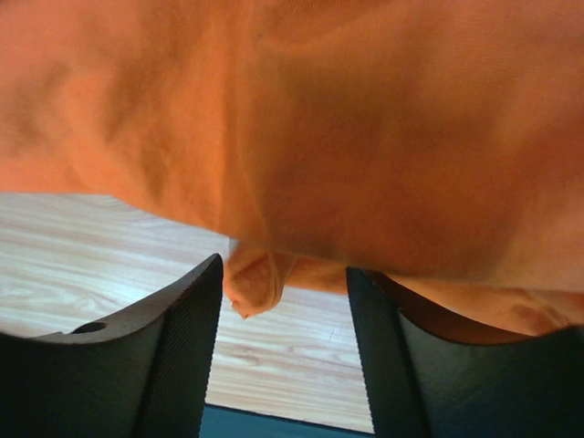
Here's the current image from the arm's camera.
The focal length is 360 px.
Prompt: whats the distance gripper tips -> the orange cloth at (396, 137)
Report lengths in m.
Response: roughly 0.07 m

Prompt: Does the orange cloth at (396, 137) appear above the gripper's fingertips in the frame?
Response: yes

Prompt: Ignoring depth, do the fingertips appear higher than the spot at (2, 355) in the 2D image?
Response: yes

